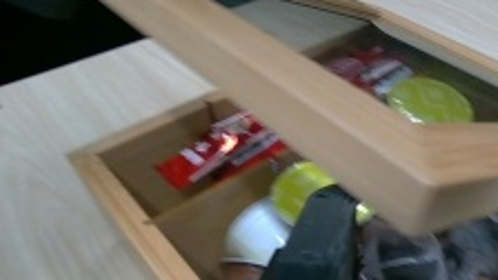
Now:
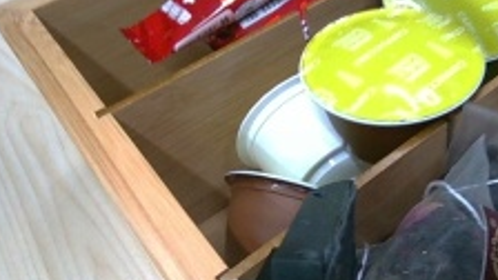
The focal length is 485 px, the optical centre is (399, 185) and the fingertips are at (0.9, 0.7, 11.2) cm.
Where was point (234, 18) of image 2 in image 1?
[230, 160]
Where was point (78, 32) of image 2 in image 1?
[126, 168]
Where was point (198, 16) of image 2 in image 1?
[206, 159]
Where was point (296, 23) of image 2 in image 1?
[269, 164]
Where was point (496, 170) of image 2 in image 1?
[389, 257]
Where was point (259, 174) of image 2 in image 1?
[241, 260]
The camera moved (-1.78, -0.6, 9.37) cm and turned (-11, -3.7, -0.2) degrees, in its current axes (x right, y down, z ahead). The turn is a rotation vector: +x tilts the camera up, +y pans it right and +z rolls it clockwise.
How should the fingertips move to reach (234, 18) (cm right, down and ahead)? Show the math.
Match in image 1: (230, 160)
Lens distortion: small
Without the rotation = (230, 160) rotated by (11, 3.7, 0.2) degrees = (260, 65)
Disparity in y = 65 − 18 = 47 px
Pixels from centre = 65 − 185 = -120 px
Depth = (focal length × move down − pixels from centre × move ahead) ÷ disparity = (485 × (-0.6) − (-120) × 9.37) ÷ 47 = (-291 − (-1124.4)) ÷ 47 = 833.4 ÷ 47 = 17.7 cm
Right of the camera = (x − centre x) × depth ÷ focal length = (234 − 399) × 17.7 ÷ 485 = -6.0 cm
Down from the camera = (y − centre y) × depth ÷ focal length = (18 − 185) × 17.7 ÷ 485 = -6.1 cm
Offset = (right, down, depth) − fingertips = (-6.0, -6.1, 17.7) − (0.9, 0.7, 11.2) = (-6.9, -6.8, 6.5) cm
Would the fingertips close on that exact spot? no
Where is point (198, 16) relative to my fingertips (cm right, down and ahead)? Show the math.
Match in image 1: (206, 159)
Lens distortion: small
Without the rotation = (206, 159) rotated by (11, 3.7, 0.2) degrees = (237, 65)
Disparity in y = 65 − 16 = 49 px
Pixels from centre = 65 − 185 = -120 px
Depth = (focal length × move down − pixels from centre × move ahead) ÷ disparity = (485 × (-0.6) − (-120) × 9.37) ÷ 49 = (-291 − (-1124.4)) ÷ 49 = 833.4 ÷ 49 = 17.0 cm
Right of the camera = (x − centre x) × depth ÷ focal length = (198 − 399) × 17.0 ÷ 485 = -7.0 cm
Down from the camera = (y − centre y) × depth ÷ focal length = (16 − 185) × 17.0 ÷ 485 = -5.9 cm
Offset = (right, down, depth) − fingertips = (-7.0, -5.9, 17.0) − (0.9, 0.7, 11.2) = (-7.9, -6.6, 5.8) cm
Would the fingertips close on that exact spot? no
